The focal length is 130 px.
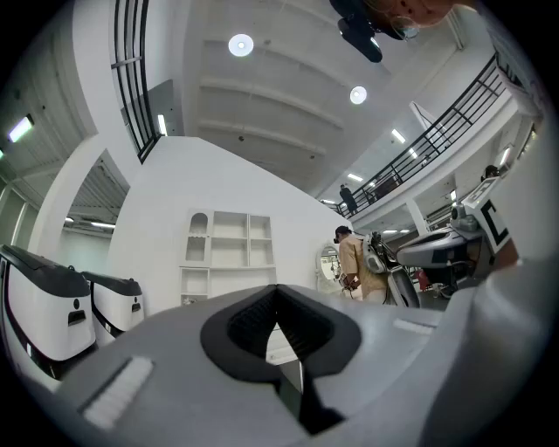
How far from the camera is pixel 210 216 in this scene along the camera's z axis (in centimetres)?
137.1

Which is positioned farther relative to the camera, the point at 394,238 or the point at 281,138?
the point at 394,238

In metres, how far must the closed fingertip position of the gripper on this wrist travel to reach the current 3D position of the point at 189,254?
1.36

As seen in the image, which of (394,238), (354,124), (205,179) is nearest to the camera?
(205,179)

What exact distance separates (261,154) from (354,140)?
13.920 ft

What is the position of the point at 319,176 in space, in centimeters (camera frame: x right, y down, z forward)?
(224.1, -240.2, 661.7)

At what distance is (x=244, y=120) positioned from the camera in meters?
4.15

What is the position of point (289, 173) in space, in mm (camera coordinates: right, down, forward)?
(629, -2451, 6380)

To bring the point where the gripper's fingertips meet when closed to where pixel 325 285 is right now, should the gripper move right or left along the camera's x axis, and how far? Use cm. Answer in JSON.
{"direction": "right", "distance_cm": 69.2}

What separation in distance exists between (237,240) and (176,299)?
37.33 inches

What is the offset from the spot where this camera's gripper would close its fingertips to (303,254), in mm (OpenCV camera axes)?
(382, 428, 1775)

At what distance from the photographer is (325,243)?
6.689 ft

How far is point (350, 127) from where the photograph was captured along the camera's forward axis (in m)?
4.40

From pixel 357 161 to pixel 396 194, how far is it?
2.82m

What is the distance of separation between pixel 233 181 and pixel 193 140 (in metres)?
1.35

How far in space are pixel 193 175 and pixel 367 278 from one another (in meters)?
2.56

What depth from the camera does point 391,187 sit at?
11.916 feet

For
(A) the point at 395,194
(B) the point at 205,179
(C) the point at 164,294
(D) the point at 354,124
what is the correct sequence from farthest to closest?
(D) the point at 354,124 > (A) the point at 395,194 > (B) the point at 205,179 > (C) the point at 164,294

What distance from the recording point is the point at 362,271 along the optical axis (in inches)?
43.69

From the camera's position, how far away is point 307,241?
2.02 meters

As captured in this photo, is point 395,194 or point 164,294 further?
point 395,194

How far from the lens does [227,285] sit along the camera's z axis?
4.454 feet

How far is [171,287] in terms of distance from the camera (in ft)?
3.65

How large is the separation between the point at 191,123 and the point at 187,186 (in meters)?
3.75

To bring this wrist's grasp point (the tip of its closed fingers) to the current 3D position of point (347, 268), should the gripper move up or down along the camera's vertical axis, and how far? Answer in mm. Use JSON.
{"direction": "down", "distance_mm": 411}

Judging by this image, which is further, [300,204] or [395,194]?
[395,194]

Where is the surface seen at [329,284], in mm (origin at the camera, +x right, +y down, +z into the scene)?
(775, 920, 1759)
